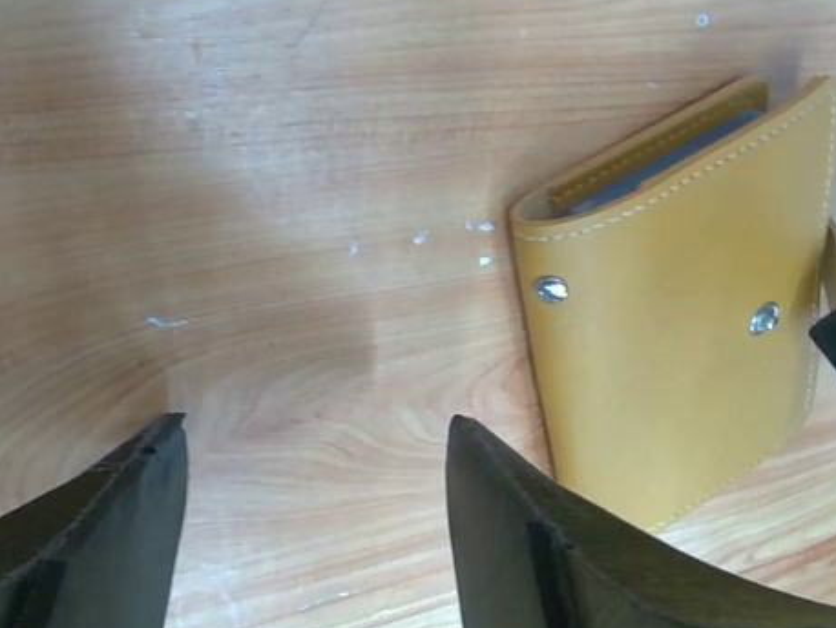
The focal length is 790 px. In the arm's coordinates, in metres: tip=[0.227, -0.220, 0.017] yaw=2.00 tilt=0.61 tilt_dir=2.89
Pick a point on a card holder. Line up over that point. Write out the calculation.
Card holder: at (672, 247)
Where the gripper would land: (285, 399)
Error right in the picture ≈ 0.081 m
Error up in the picture ≈ 0.029 m
Picture right, in the arm's axes = (cos(yaw), sin(yaw)) = (cos(2.00), sin(2.00)) = (-0.416, 0.909)
Picture up, in the arm's axes = (-sin(yaw), cos(yaw)) = (-0.909, -0.416)
Move = error right × picture right + error up × picture up = 0.081 × (-0.416, 0.909) + 0.029 × (-0.909, -0.416) = (-0.060, 0.062) m
Target = tip + move = (0.227, -0.220) + (-0.060, 0.062) = (0.167, -0.158) m
Length of the move = √((-0.060)² + 0.062²) = 0.086 m
Lined up before the move (within 0.02 m)? 0.086 ≥ 0.02, so no
